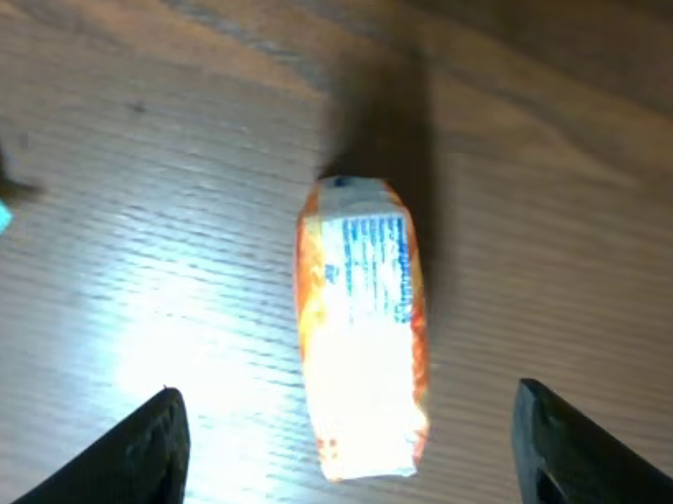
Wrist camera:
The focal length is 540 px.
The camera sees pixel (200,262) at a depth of 17.9 centimetres.
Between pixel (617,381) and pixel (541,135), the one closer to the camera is pixel (541,135).
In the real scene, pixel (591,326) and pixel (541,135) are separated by 7.1 centimetres, point to point.
